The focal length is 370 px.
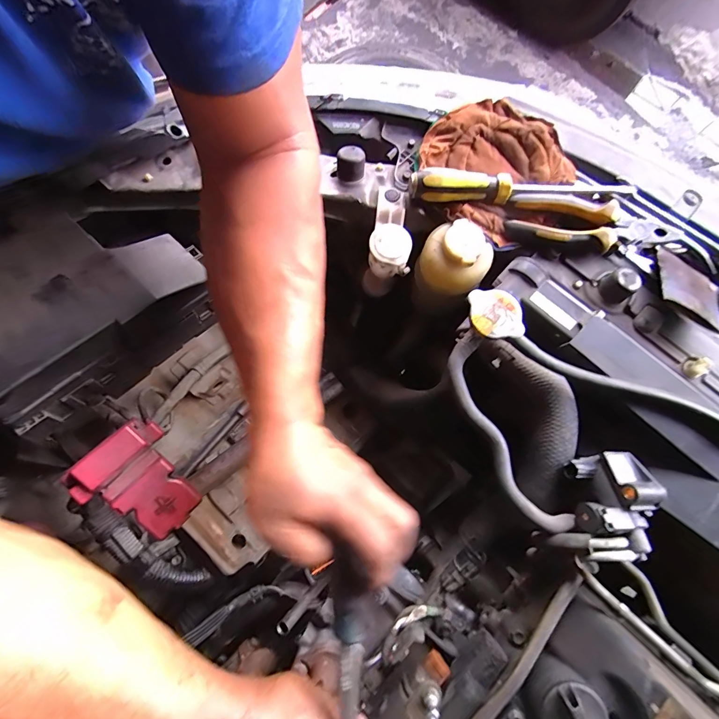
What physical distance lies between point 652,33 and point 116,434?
2.672 metres

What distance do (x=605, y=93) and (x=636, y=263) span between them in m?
2.009

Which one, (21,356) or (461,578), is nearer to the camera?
(21,356)

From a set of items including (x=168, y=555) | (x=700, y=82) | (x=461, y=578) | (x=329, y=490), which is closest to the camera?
(x=329, y=490)

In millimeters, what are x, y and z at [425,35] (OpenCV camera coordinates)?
(325, -1591, 1837)

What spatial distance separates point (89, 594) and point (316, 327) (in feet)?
0.740

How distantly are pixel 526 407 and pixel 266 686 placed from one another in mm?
314

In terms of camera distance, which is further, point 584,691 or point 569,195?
point 569,195

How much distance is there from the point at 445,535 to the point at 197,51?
0.546 metres

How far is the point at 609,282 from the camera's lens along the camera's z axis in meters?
0.395

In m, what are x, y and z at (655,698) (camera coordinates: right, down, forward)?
(0.214, 0.246, 0.271)

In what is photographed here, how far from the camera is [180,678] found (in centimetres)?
24.4

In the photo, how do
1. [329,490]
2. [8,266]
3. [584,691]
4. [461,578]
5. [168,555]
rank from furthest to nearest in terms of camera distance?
[168,555] > [461,578] > [8,266] > [584,691] > [329,490]

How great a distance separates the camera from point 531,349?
0.343m

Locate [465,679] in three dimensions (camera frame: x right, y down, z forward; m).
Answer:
(0.090, 0.271, 0.317)

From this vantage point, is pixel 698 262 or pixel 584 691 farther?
pixel 698 262

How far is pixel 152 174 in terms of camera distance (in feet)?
1.302

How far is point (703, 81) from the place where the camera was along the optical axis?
180.4 cm

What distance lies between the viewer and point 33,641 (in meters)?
0.200

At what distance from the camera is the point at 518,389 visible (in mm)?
368

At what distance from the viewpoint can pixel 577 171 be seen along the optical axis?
41.2cm

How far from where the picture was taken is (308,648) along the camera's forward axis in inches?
16.31

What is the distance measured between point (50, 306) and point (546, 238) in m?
0.475
